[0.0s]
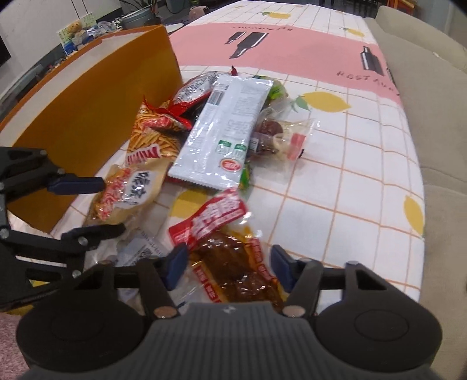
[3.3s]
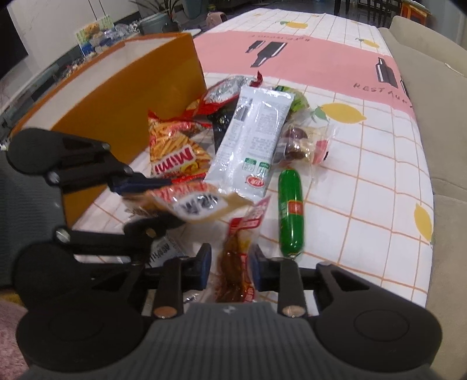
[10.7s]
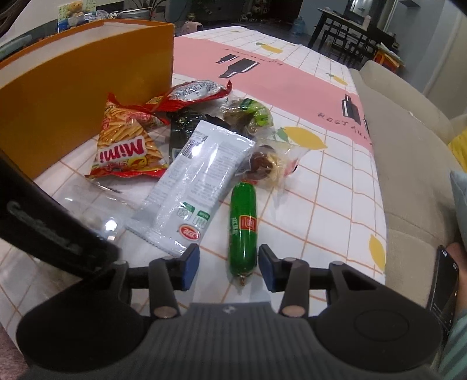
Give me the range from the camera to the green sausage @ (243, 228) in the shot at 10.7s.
Roughly 165 mm from the viewpoint.

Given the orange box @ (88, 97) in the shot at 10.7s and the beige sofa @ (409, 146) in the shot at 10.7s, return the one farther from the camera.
The beige sofa, by depth.

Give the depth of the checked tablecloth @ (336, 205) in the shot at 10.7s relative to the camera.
It's 225 mm away.

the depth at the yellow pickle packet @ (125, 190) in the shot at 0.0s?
Roughly 178 mm.

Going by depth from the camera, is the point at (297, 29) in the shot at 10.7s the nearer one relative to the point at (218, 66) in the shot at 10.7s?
Nope.

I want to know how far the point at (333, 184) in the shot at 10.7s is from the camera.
Close to 244 mm.

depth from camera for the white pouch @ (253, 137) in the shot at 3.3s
It's 209 mm away.

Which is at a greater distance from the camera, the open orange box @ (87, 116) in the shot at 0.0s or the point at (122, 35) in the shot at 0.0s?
The point at (122, 35) in the shot at 0.0s is farther.

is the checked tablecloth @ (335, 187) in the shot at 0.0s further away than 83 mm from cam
Yep.

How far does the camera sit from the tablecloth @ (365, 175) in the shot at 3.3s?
It's roughly 206 mm from the lens.

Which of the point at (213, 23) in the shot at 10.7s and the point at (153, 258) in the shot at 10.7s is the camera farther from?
The point at (213, 23) in the shot at 10.7s lies farther out.

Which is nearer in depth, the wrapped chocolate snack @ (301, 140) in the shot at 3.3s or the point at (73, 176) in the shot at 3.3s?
The point at (73, 176) in the shot at 3.3s is the nearer one.

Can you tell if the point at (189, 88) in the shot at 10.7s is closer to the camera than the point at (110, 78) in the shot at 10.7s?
Nope.

